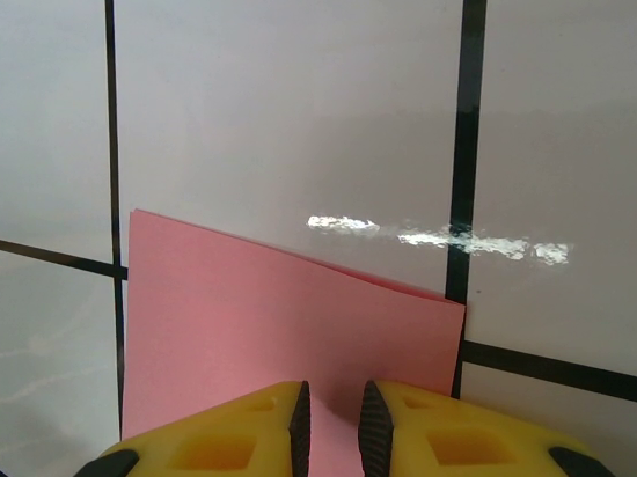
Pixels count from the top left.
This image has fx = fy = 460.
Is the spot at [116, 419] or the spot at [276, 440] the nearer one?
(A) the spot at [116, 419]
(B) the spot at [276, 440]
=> (B)
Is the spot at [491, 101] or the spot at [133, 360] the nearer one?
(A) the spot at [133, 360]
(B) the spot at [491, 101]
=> (B)
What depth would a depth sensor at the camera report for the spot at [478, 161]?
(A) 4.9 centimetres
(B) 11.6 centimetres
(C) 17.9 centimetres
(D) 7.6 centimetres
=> (D)
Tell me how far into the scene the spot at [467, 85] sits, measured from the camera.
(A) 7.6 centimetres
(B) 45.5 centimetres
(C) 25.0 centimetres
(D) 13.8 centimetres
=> (A)
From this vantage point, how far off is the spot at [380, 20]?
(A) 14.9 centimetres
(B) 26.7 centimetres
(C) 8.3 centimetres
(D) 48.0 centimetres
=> (C)
